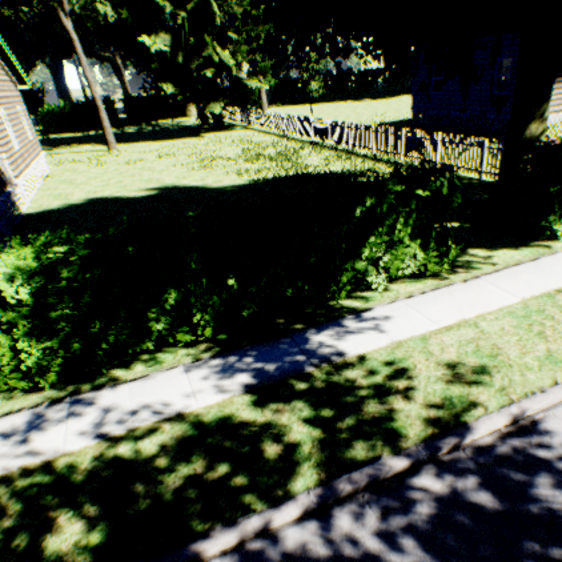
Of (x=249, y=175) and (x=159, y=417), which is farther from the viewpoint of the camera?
(x=249, y=175)

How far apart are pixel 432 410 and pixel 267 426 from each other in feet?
6.86

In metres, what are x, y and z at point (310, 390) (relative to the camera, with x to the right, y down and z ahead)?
(0.42, 1.54, 5.74)

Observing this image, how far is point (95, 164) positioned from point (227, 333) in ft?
81.9

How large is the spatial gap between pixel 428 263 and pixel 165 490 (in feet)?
20.4

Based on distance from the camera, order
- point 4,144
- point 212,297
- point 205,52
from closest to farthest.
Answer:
point 212,297 → point 4,144 → point 205,52

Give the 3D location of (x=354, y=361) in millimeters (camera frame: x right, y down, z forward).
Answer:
(1120, 1226, 6223)

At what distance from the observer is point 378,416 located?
5.11 meters

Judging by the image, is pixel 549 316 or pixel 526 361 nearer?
pixel 526 361

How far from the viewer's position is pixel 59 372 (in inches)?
261

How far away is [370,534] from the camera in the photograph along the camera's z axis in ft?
12.5

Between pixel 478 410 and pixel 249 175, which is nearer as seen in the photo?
pixel 478 410

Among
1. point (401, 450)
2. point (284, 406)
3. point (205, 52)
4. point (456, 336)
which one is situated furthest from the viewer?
point (205, 52)

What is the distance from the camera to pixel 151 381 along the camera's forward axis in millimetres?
6446

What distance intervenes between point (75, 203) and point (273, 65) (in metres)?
11.9

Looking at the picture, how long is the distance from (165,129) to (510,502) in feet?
156

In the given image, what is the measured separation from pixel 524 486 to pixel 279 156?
2164cm

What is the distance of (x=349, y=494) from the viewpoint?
424cm

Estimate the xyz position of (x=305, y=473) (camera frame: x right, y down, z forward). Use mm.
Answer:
(276, 2129, 4458)

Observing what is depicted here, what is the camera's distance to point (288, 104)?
62.9 meters

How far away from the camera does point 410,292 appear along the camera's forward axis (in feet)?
26.3

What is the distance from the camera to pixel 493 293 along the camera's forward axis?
299 inches

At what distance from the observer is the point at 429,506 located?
399cm
